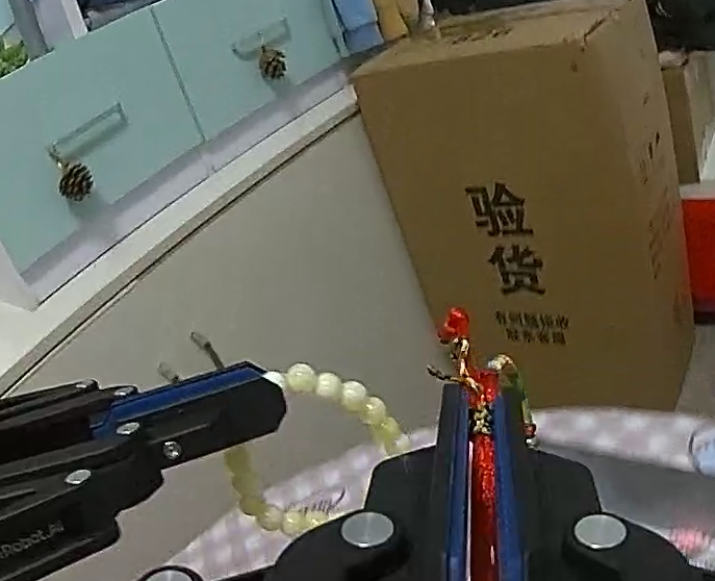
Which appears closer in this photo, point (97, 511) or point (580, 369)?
point (97, 511)

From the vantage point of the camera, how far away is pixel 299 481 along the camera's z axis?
18.41 inches

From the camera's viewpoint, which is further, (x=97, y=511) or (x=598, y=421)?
(x=598, y=421)

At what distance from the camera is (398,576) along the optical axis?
0.078m

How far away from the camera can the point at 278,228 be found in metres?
1.007

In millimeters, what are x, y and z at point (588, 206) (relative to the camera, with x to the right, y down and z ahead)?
(354, -128, 942)

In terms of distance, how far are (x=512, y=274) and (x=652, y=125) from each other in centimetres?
35.6

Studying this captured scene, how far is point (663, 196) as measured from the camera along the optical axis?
1.035 m

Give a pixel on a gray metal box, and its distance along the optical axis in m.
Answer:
(671, 490), 0.284 m

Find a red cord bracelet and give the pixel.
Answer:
(484, 548)

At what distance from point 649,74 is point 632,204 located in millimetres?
269

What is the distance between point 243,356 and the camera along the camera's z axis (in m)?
0.968

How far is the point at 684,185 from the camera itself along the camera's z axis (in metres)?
1.208

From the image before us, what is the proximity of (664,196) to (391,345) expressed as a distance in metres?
0.582

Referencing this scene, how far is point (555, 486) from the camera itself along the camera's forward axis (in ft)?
0.301

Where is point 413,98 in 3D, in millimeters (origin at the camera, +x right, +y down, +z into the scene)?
(85, -305, 992)

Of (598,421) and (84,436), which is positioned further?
(598,421)

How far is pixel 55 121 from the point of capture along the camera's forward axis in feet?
2.650

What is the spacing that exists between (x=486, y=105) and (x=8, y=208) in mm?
704
